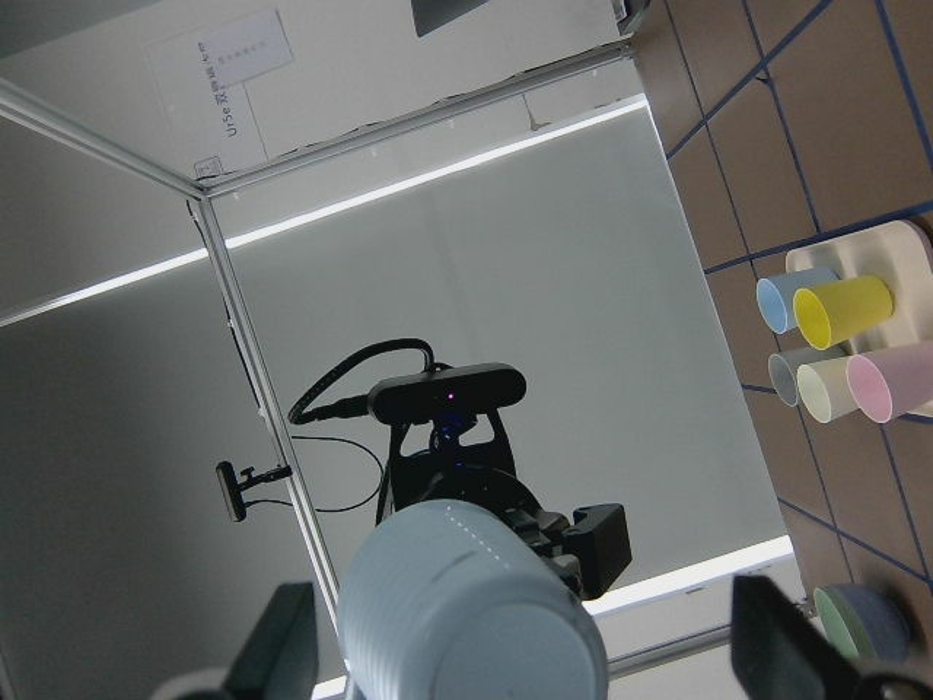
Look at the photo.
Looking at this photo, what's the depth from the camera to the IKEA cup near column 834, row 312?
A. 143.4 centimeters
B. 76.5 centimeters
B

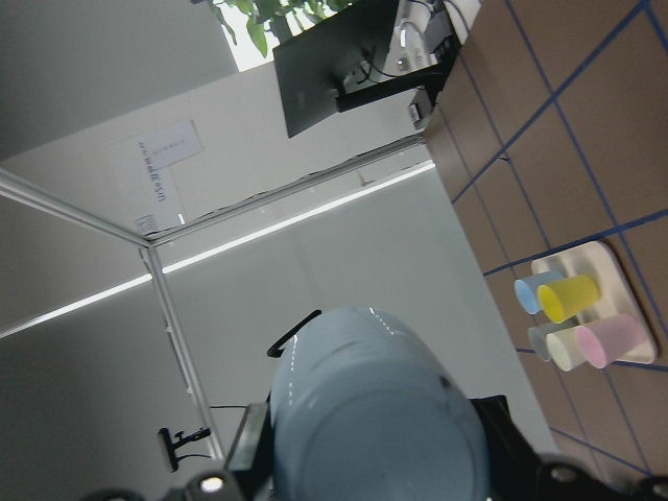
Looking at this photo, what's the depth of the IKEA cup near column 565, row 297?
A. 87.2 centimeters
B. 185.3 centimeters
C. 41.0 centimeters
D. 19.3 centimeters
A

